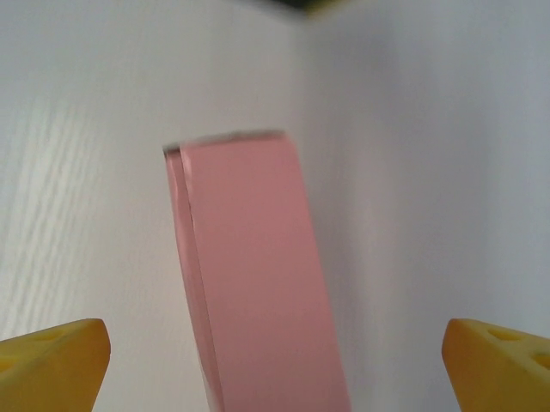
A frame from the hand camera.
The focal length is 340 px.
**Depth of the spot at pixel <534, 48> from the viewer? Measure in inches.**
11.8

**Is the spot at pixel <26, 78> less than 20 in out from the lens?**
yes

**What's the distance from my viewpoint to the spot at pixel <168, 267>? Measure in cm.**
20.4

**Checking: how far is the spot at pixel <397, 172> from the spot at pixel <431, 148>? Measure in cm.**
3.8

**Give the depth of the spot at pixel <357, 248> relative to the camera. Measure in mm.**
229

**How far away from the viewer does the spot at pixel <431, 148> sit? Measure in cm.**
25.7

